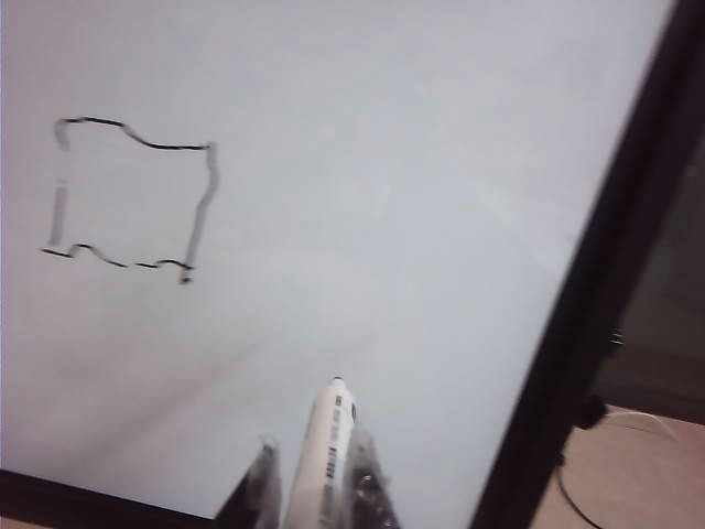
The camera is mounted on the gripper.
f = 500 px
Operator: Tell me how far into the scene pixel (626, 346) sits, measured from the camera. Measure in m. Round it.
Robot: 2.04
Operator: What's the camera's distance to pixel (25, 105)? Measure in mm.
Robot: 308
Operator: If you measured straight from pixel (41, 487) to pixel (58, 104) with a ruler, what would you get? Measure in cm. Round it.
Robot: 29
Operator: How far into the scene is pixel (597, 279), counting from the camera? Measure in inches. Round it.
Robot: 12
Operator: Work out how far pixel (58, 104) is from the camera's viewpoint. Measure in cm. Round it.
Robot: 31
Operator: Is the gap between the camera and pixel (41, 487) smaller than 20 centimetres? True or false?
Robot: False.
